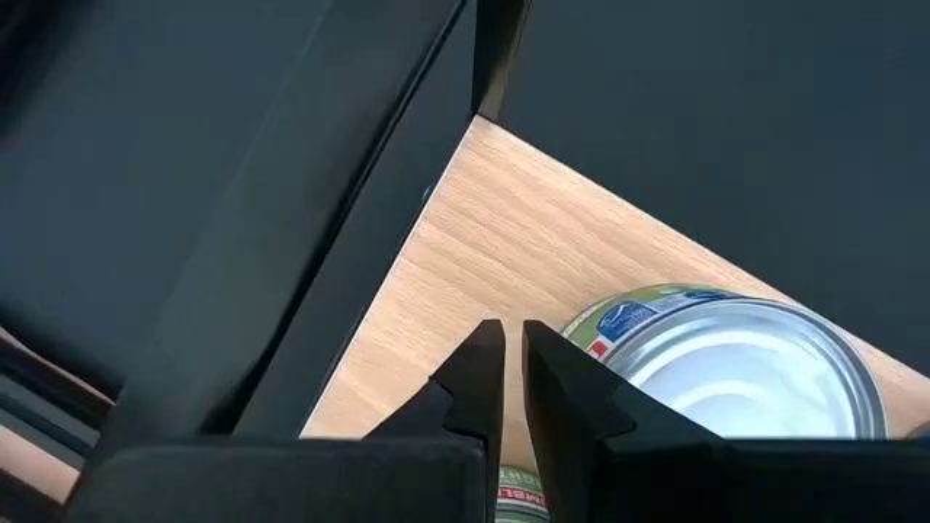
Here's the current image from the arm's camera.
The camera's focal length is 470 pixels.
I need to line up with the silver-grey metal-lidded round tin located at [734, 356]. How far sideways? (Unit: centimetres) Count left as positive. -5.6
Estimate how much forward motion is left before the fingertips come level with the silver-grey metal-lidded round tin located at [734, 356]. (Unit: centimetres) 0.6
